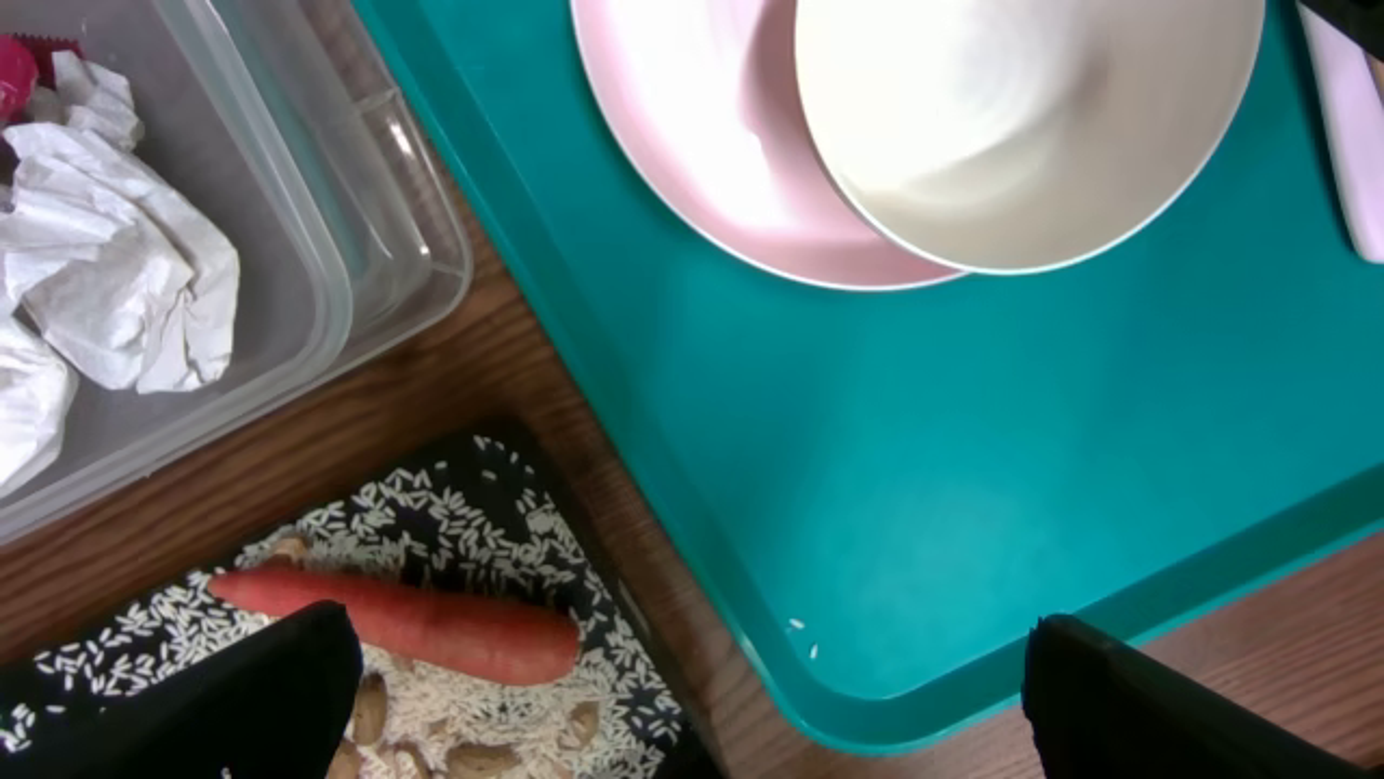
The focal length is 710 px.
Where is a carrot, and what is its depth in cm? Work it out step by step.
Location: (507, 641)
Opposite edges: (211, 583), (575, 656)
Apparent size = √((575 − 211)² + (656 − 583)²) = 371 px
True size ≈ 13.0 cm
Depth = focal length × true size / apparent size = 710 × 13.0 / 371 = 24.9 cm
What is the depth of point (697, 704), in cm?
29.1
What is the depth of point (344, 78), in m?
0.22
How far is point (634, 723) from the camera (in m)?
0.29
